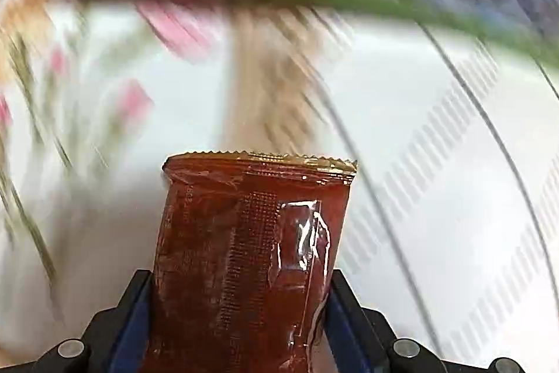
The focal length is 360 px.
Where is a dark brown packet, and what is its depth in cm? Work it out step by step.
Position in the image: (246, 286)
Edge pixels: (152, 270), (327, 292)
Span in pixels = √((327 − 152)² + (292 − 270)²) = 176 px
Actual span ≈ 4.7 cm
Distance = focal length × actual span ÷ span in pixels = 360 × 4.7 ÷ 176 = 9.6 cm
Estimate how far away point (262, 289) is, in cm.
9.0
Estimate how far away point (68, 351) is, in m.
0.066
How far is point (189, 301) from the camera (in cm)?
9.3
